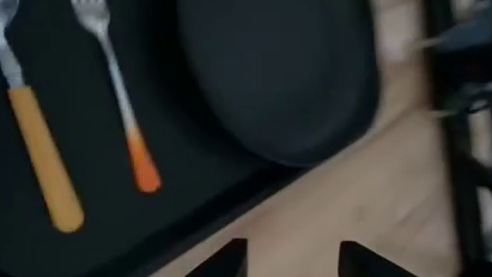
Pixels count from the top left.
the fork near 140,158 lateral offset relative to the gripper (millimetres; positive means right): -104
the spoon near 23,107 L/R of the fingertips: left
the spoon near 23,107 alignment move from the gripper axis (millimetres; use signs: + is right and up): -161, 24
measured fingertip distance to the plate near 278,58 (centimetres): 30.3
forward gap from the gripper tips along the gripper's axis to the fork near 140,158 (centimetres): 18.7
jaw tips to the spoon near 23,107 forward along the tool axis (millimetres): 147
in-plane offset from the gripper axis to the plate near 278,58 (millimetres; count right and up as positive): 3, 51
